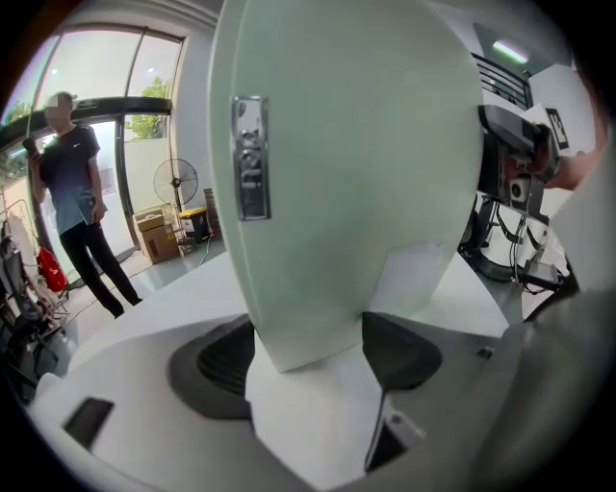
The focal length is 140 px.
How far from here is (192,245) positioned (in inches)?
77.57

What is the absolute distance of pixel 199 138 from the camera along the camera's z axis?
2040mm

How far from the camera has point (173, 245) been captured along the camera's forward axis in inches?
66.71

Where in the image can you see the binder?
[337, 174]

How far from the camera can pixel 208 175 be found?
8.014 feet

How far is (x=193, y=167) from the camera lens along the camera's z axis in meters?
2.129
